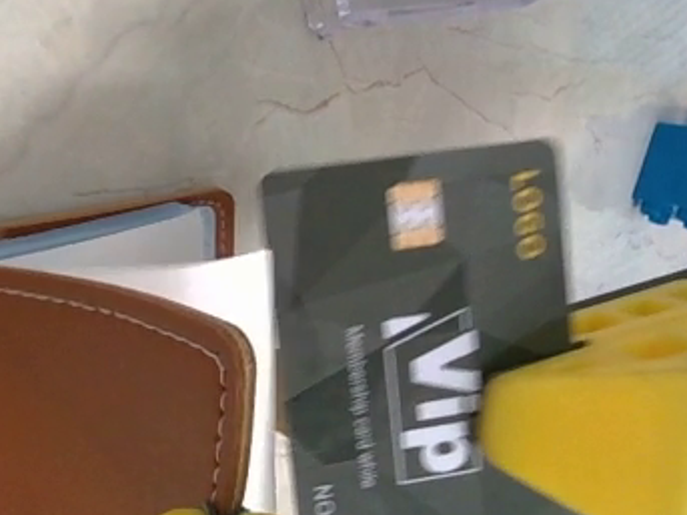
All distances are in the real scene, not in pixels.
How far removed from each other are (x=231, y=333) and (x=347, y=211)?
47mm

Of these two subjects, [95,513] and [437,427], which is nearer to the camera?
[95,513]

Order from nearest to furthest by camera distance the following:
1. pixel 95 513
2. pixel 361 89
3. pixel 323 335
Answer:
1. pixel 95 513
2. pixel 323 335
3. pixel 361 89

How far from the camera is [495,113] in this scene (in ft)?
0.905

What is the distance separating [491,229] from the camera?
0.467 ft

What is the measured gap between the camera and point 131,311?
0.337 ft

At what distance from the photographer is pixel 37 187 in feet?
0.463

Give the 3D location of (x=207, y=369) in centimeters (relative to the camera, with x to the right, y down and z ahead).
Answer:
(-1.7, 1.4, 9.6)

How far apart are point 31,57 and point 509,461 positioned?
0.363ft

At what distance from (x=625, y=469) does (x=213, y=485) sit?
2.79 inches

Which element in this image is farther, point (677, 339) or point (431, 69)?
point (431, 69)

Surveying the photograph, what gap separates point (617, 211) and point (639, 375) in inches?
10.78

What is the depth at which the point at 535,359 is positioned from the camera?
0.483 ft

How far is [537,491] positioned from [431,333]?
0.037 meters

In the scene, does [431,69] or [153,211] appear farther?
[431,69]

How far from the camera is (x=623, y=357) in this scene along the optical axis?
14.0 cm

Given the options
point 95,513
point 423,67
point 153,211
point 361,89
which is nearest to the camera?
point 95,513

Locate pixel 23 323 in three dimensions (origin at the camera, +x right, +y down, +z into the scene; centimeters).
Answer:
(-4.7, 1.0, 11.1)

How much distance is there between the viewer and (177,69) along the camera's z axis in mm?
162

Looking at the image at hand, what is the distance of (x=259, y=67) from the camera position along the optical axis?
181mm

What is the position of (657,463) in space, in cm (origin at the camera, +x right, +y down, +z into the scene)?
(4.8, 3.2, 13.1)

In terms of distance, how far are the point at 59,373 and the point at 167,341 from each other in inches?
0.88

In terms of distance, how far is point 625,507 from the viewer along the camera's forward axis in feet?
0.438
